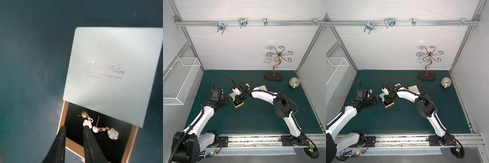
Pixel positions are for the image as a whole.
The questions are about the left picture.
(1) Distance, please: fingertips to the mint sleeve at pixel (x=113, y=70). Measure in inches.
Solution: approx. 3.0 in
